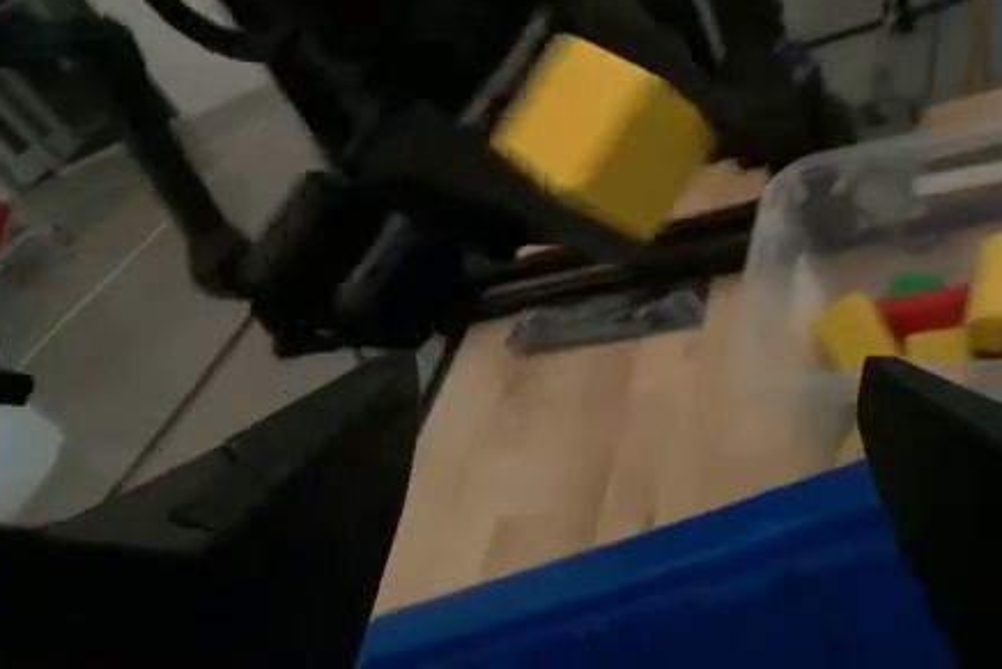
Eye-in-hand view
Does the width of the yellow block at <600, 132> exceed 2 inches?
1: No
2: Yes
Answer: 1
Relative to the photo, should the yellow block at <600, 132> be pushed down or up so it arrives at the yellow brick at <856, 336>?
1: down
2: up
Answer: 1
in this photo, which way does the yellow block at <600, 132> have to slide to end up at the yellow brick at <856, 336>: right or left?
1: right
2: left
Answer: 1
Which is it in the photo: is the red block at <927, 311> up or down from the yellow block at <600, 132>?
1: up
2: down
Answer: 2
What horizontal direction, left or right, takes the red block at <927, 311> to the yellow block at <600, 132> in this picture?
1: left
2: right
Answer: 1
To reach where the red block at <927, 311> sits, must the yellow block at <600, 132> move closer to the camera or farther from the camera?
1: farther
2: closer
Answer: 1
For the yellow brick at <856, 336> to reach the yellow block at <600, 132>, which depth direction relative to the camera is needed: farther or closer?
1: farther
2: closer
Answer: 2
